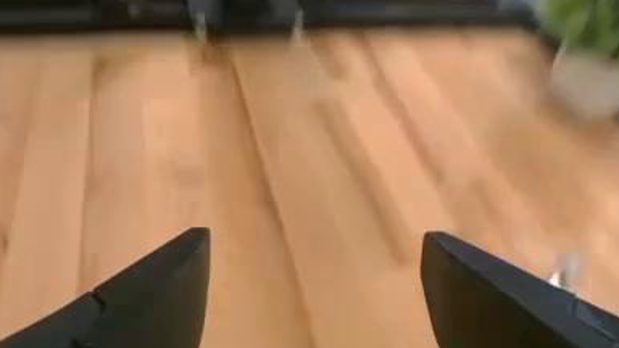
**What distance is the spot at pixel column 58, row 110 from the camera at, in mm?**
Depth: 436mm.

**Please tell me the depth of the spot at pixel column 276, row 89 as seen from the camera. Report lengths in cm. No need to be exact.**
Around 50cm.

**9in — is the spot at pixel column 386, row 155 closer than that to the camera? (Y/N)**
N

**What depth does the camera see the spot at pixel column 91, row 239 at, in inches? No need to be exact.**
It's 14in away.

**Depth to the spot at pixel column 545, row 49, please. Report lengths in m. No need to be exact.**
Somewhere near 0.65m.

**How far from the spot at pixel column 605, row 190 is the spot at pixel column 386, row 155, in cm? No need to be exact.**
Just about 19cm.

